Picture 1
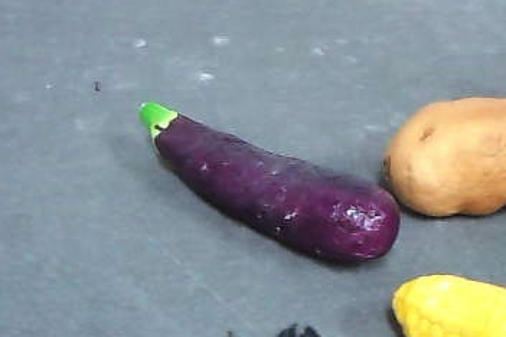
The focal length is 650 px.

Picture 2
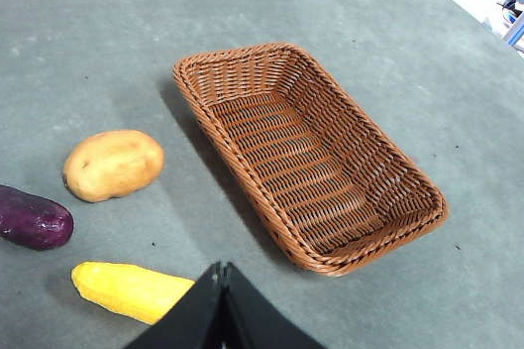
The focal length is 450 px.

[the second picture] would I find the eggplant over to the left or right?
left
